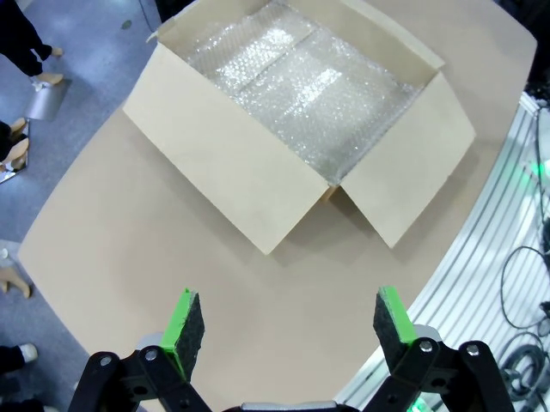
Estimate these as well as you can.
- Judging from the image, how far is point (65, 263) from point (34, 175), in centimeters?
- 148.3 cm.
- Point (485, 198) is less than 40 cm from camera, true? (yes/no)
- No.
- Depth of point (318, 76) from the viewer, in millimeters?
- 493 mm.
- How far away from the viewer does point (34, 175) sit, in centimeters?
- 145.2 cm.
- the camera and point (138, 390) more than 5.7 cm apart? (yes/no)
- Yes.
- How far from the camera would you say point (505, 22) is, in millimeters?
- 534 mm.
